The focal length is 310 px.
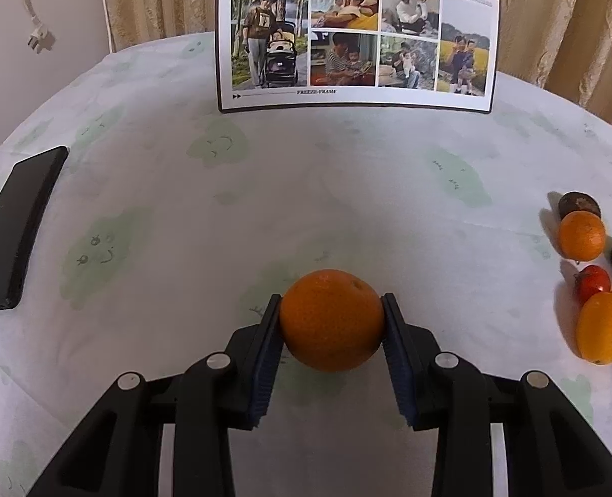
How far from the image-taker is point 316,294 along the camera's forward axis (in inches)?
3.91

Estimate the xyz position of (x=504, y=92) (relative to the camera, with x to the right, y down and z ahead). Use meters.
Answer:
(0.265, -0.207, 0.313)

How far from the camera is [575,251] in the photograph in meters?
0.15

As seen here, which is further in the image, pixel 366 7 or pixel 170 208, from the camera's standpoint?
pixel 366 7

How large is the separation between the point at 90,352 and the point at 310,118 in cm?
23.6

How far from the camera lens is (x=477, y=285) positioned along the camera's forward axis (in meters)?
0.15

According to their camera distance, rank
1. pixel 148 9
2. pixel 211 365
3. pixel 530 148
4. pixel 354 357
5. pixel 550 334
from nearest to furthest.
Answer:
pixel 211 365 → pixel 354 357 → pixel 550 334 → pixel 530 148 → pixel 148 9

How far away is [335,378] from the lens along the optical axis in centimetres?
12.3

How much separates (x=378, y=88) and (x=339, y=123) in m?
0.06

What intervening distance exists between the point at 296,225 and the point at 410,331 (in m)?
0.10

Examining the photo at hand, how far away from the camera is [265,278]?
6.01 inches

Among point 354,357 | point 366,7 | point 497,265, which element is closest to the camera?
point 354,357

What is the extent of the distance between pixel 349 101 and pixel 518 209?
17.7 centimetres

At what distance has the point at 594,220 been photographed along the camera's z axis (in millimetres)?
142

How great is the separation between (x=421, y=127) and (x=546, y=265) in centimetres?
16.2

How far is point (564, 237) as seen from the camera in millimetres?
157

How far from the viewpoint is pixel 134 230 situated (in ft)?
0.55

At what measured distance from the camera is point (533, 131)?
269mm

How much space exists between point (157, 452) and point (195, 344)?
7.1 cm

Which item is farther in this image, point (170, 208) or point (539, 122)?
point (539, 122)

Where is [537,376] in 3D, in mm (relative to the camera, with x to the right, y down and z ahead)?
(59, 35, 58)

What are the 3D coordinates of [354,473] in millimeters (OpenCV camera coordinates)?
(17, 90, 98)

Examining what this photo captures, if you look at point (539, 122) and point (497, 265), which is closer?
point (497, 265)
